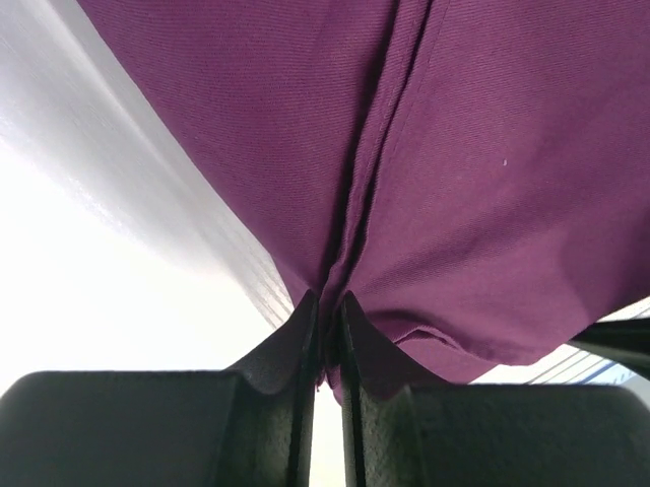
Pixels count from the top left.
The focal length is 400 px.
Estimate how far the point at (289,187) lies from the purple cloth at (477,152) in the physical scene.

68 mm

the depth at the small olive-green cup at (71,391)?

Not found

